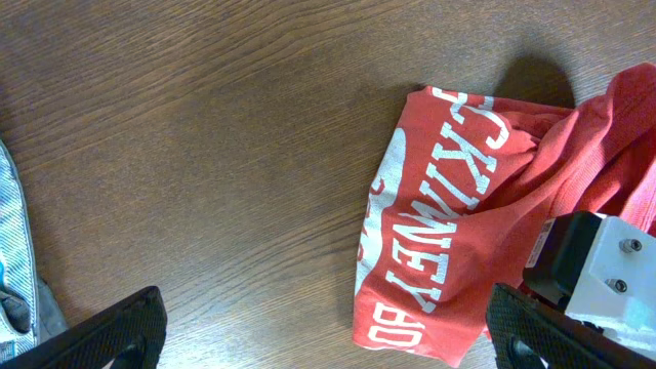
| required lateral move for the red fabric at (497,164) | Right |
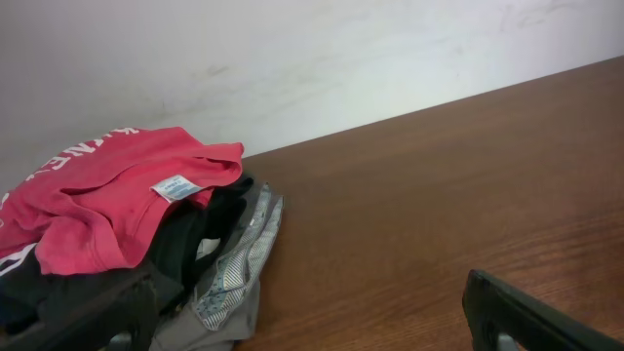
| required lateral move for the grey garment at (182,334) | Left |
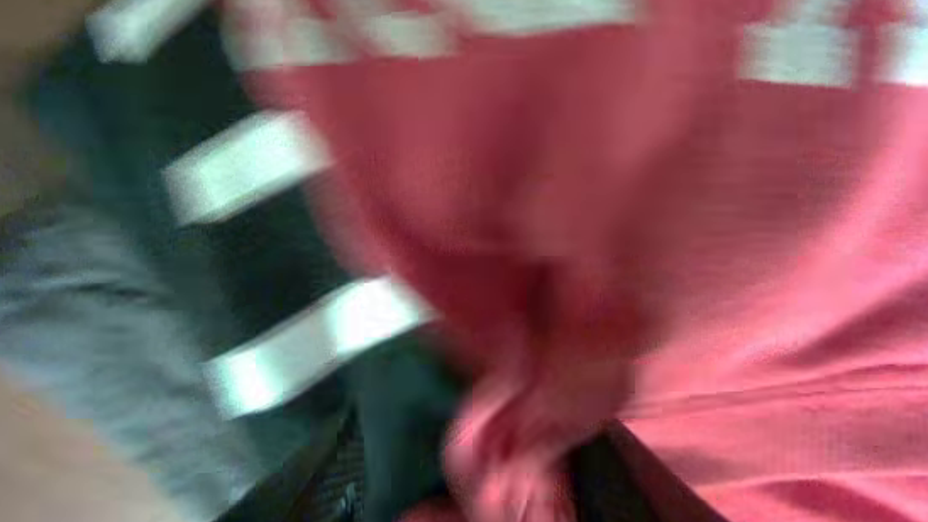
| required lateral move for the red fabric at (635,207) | Right |
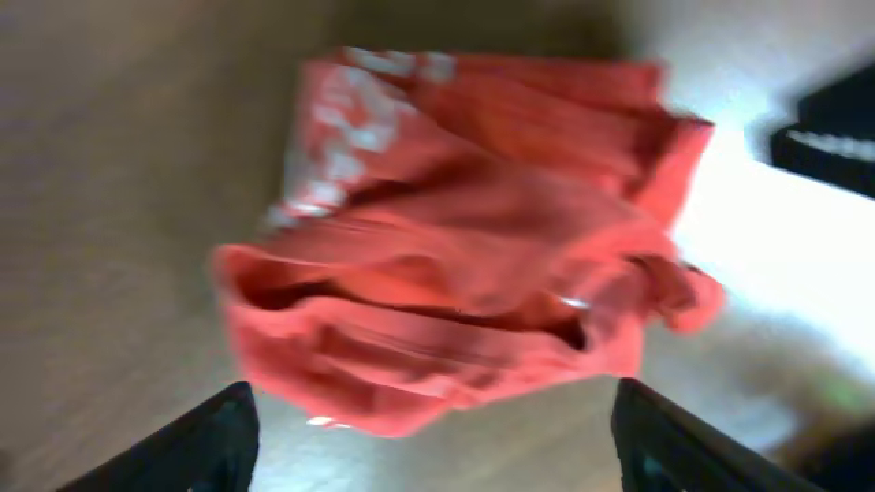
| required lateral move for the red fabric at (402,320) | Left |
